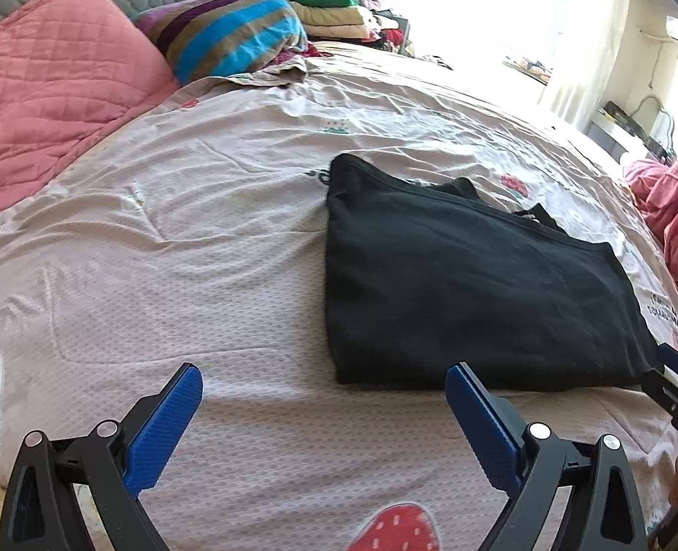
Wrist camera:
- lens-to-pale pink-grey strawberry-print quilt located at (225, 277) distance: 206 mm
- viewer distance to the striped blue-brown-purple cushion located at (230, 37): 489 mm
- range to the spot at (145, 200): 249 mm
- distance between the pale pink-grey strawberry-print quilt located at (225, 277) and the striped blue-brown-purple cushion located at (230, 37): 631 mm
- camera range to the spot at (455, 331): 174 mm
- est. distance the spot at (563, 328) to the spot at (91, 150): 652 mm
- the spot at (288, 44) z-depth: 654 mm
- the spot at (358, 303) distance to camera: 176 mm
